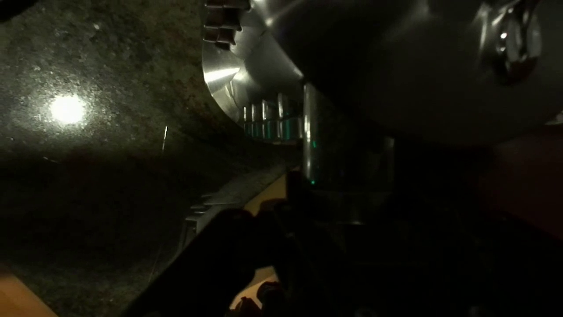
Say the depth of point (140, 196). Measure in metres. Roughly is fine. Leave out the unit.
0.41
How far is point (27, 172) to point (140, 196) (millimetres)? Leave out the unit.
127
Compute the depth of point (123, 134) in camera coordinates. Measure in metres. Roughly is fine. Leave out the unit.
0.40
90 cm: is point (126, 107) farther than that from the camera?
No.
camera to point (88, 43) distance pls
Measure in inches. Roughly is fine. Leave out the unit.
15
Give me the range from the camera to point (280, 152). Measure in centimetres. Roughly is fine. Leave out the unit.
45
